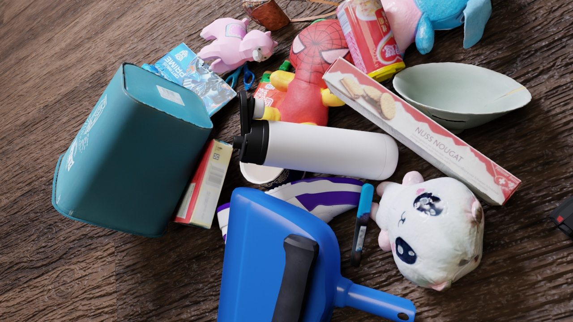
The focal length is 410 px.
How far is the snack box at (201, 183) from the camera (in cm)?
71.7
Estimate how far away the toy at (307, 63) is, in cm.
67.9
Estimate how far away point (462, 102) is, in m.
0.532
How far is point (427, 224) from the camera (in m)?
0.486
